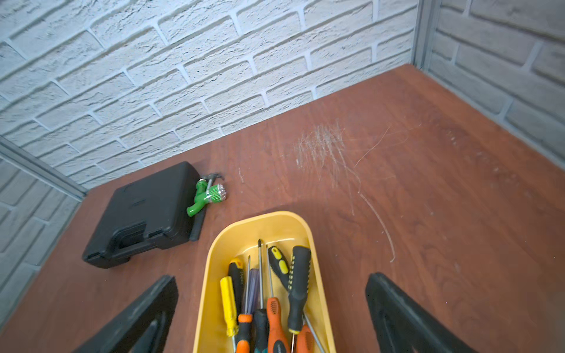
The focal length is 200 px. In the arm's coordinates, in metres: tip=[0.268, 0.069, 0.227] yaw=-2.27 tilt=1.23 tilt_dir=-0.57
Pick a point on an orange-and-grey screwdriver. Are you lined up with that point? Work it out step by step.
Orange-and-grey screwdriver: pixel (277, 339)
Where the gripper would land if lowered straight down: (326, 331)
Gap right in the picture ≈ -0.063 m
Gap up in the picture ≈ -0.003 m
Picture right, in the arm's axes = (cos(yaw), sin(yaw)) = (cos(-2.27), sin(-2.27)) = (-0.644, -0.765)
Picture up, in the arm's axes = (-sin(yaw), cos(yaw)) = (0.765, -0.644)
Move = gap right · picture right + gap up · picture up = -0.063 · (-0.644, -0.765) + (-0.003) · (0.765, -0.644) = (0.038, 0.050) m
Goal = tip + move = (0.268, 0.069) + (0.038, 0.050) = (0.306, 0.119) m
Length of the move = √(0.038² + 0.050²) = 0.063 m
Lined up (within 0.02 m)? 0.063 ≥ 0.02, so no
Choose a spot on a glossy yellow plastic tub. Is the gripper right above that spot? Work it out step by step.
Glossy yellow plastic tub: pixel (281, 228)
Where the gripper would land if lowered straight down: (326, 331)
Gap right in the picture ≈ -0.058 m
Gap up in the picture ≈ 0.137 m
Picture right, in the arm's axes = (cos(yaw), sin(yaw)) = (cos(-2.27), sin(-2.27)) = (-0.644, -0.765)
Picture up, in the arm's axes = (-sin(yaw), cos(yaw)) = (0.765, -0.644)
Move = gap right · picture right + gap up · picture up = -0.058 · (-0.644, -0.765) + 0.137 · (0.765, -0.644) = (0.142, -0.044) m
Goal = tip + move = (0.268, 0.069) + (0.142, -0.044) = (0.410, 0.025) m
Length of the move = √(0.142² + (-0.044)²) = 0.149 m
Lined up (within 0.02 m)? 0.149 ≥ 0.02, so no
